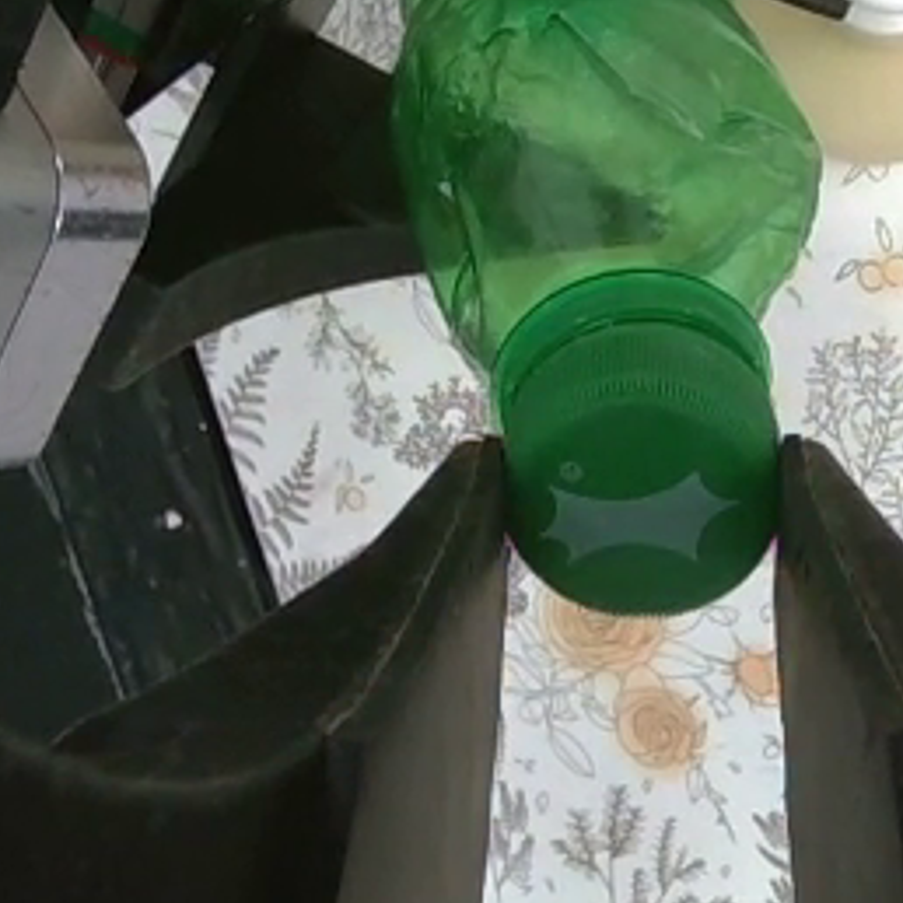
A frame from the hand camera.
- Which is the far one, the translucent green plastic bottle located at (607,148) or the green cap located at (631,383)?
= translucent green plastic bottle
